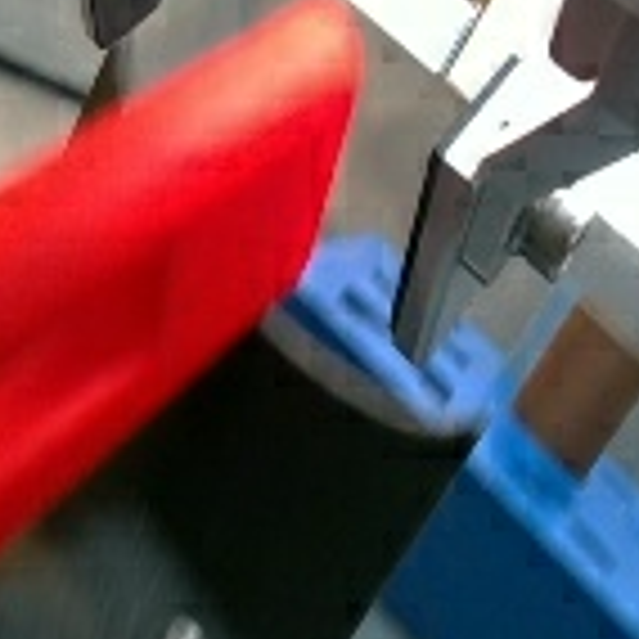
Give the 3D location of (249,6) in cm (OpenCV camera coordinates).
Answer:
(-6.6, -22.3, 65.3)

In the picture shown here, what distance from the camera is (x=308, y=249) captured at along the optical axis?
0.539 ft

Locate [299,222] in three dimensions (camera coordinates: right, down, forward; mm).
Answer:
(-5, -16, 152)

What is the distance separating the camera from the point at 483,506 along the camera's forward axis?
23.5 cm

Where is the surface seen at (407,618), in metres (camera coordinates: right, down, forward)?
(0.029, 0.075, 0.244)

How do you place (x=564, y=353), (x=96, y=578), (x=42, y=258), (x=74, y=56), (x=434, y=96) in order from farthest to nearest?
1. (x=434, y=96)
2. (x=74, y=56)
3. (x=564, y=353)
4. (x=96, y=578)
5. (x=42, y=258)

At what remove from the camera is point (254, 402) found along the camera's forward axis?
0.166m

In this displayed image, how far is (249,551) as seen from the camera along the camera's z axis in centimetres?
16.6

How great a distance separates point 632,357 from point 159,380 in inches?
9.56

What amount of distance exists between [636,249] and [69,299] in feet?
1.749

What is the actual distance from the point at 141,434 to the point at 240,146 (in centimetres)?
7.8

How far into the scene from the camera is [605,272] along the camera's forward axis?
0.558 metres

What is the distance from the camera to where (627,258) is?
0.557 m

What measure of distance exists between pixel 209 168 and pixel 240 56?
0.063ft

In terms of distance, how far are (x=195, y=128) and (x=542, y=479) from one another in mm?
213

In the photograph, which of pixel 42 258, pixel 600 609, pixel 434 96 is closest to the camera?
pixel 42 258

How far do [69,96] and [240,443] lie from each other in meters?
0.302

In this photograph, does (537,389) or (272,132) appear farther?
(537,389)

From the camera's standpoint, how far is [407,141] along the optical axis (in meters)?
0.605

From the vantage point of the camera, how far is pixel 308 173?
0.143 meters

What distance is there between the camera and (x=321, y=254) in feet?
0.993

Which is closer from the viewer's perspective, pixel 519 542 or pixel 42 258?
pixel 42 258

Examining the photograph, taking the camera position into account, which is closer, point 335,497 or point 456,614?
point 335,497
